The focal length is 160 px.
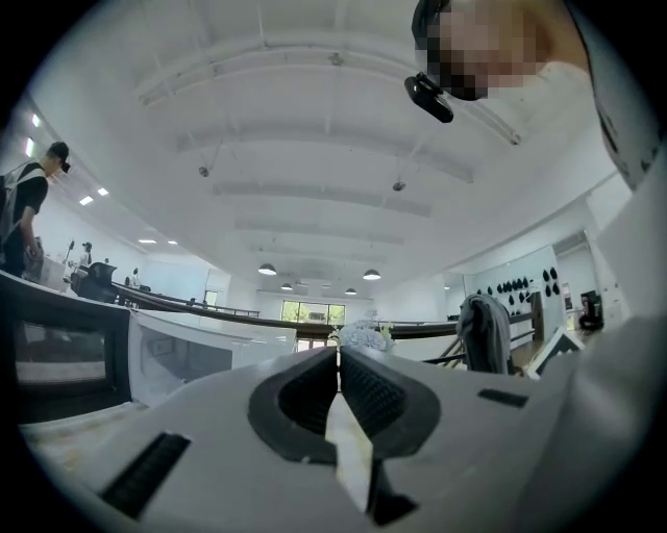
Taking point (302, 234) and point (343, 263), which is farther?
point (343, 263)

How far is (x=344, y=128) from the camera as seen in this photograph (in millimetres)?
1872

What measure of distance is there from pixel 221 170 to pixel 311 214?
226.1 cm

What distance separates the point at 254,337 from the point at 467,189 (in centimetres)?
405.3

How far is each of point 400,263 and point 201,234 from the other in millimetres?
6192

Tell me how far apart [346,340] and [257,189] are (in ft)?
12.45

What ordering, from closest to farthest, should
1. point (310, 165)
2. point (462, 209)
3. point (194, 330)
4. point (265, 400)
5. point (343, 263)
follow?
point (265, 400)
point (194, 330)
point (310, 165)
point (462, 209)
point (343, 263)

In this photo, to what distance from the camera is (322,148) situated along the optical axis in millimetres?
2233

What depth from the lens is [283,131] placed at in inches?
75.19

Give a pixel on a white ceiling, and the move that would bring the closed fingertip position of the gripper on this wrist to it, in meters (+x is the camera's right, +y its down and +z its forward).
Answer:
(312, 136), offset (-0.354, -2.060, 1.872)

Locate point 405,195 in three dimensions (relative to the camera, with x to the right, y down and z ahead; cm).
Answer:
(151.6, -153.4, 299.0)

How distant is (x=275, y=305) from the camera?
617.7cm

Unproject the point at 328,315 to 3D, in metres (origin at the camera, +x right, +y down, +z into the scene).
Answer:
(-0.248, 2.082, 6.432)

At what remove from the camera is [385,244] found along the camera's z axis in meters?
4.54

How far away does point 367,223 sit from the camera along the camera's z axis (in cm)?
391.2

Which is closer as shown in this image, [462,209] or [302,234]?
[462,209]

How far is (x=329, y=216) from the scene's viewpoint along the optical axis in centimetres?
377.6

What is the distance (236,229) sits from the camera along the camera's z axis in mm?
4249
